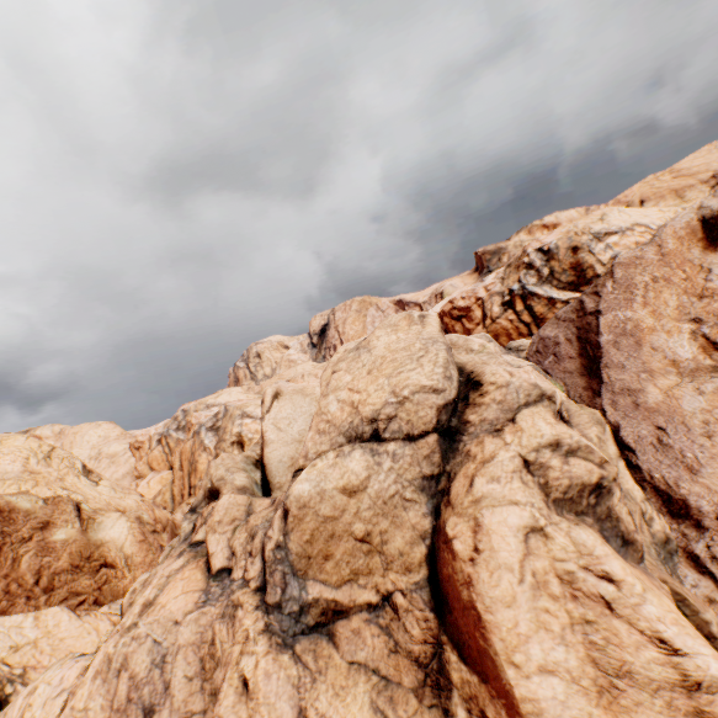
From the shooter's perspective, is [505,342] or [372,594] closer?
[372,594]

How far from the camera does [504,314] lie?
59.4 meters

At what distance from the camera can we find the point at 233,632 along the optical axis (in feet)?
17.9

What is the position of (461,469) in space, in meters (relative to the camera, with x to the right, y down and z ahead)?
(1.28, 1.40, 4.93)

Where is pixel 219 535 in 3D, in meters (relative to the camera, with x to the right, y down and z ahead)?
(-2.46, 3.13, 6.89)

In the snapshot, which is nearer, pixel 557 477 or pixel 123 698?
pixel 557 477

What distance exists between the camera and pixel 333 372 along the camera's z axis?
6789 millimetres

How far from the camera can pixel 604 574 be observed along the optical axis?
3517 millimetres

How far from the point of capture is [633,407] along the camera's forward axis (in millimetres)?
5959

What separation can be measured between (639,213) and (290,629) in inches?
2624

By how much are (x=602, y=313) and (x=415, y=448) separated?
4.12 metres

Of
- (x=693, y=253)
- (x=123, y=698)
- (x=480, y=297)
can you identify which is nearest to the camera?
(x=123, y=698)

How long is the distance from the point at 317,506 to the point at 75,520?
32.5m

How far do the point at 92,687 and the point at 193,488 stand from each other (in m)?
50.5

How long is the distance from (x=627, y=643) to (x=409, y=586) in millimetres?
2441

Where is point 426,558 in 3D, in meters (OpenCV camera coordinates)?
(0.88, 2.59, 5.05)

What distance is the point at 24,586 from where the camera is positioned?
24.0 meters

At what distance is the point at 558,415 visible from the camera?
492 cm

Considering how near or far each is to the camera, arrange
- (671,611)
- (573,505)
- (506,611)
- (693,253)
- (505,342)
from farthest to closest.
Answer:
(505,342) > (693,253) > (573,505) > (506,611) > (671,611)

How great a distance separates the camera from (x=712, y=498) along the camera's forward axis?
4971 mm

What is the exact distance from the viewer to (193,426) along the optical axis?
60.0 metres

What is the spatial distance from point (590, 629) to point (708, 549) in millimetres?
2731
